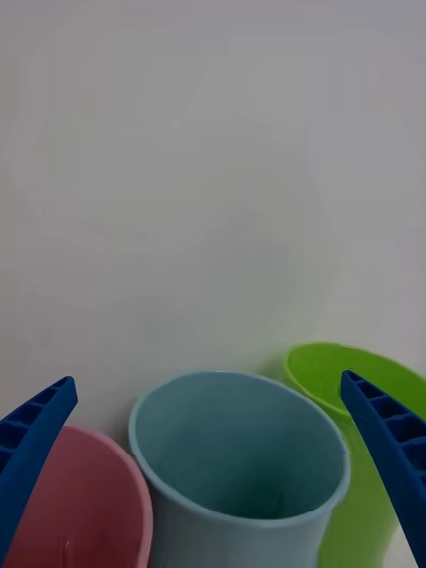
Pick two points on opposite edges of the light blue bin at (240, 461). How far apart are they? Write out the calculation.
Real size ~ 14.0 cm
Edge pixels: (140, 469), (350, 469)
Apparent size = 350 - 140 = 210 px
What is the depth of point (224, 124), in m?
0.289
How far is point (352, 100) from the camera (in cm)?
37.1
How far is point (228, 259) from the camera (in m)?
0.331
